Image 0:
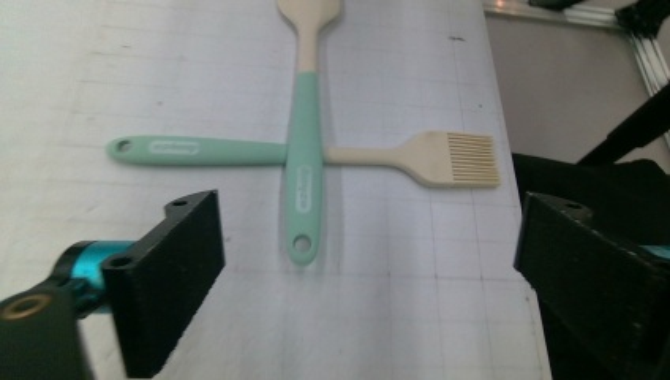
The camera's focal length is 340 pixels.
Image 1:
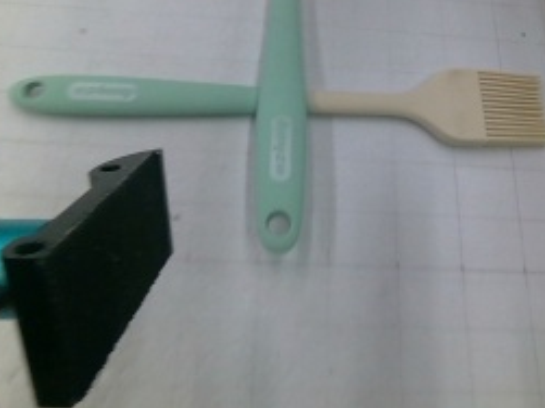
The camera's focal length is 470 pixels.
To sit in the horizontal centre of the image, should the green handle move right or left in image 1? right
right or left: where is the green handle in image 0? left
